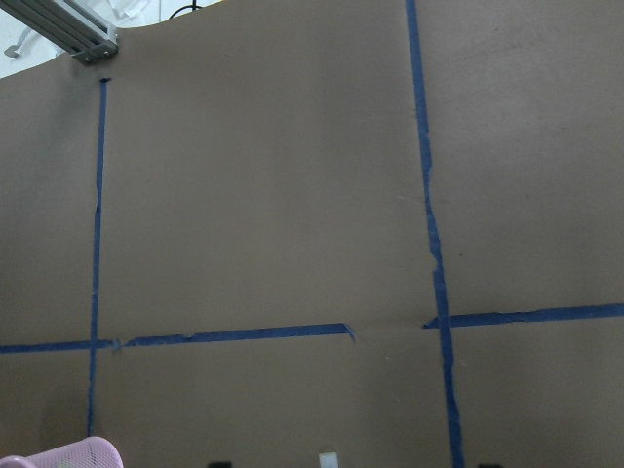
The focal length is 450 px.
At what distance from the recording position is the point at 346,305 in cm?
42.8

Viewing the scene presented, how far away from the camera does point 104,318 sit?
52.9 centimetres

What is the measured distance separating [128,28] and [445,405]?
0.593 metres

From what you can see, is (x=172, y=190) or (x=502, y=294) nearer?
(x=502, y=294)

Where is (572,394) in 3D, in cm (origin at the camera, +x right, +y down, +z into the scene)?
(20.3, 12.7, 35.1)

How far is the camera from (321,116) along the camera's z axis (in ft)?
1.558

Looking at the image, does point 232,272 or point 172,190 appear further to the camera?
point 172,190

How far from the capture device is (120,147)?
0.569m

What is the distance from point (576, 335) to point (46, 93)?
0.709 m

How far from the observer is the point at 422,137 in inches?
17.01

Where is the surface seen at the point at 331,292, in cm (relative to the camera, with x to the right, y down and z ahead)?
(1.8, 5.8, 43.6)

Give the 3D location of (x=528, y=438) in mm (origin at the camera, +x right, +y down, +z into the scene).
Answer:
(171, 163, 357)

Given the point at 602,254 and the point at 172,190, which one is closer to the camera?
the point at 602,254

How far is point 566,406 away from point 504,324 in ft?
0.246

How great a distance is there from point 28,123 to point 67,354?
337 mm

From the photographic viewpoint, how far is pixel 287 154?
0.481m

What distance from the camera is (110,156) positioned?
0.571 meters

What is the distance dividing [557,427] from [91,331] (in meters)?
0.489

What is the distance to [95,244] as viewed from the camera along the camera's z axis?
0.555m

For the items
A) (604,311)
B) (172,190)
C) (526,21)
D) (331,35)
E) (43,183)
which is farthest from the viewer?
(43,183)

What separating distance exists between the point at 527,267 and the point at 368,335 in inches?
5.92

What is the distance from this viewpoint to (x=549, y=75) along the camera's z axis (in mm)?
401

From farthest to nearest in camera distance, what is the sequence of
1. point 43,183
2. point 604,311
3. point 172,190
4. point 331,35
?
point 43,183
point 172,190
point 331,35
point 604,311
